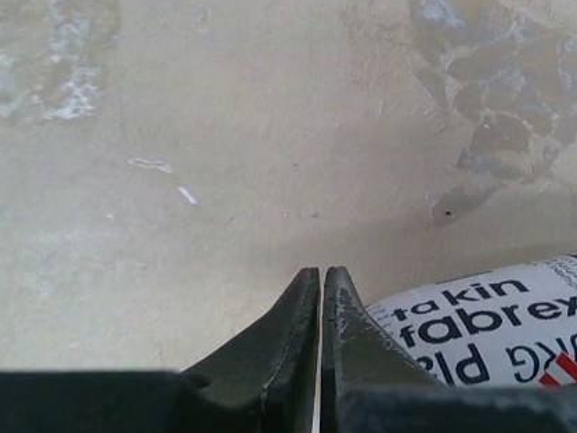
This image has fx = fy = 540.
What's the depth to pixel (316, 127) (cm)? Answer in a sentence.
Pixel (316, 127) appears at a camera distance of 23.2 cm.
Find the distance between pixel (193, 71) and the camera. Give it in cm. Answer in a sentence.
Pixel (193, 71) lies at roughly 22.7 cm from the camera.
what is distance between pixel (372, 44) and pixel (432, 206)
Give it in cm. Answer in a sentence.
Measured in 3D, the distance from pixel (372, 44) to pixel (432, 206) is 7.7 cm.
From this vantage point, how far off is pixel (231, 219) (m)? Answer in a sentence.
From the viewpoint of this photo, pixel (231, 219) is 0.229 m away.
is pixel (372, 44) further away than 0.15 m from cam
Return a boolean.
True
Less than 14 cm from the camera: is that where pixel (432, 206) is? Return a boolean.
False
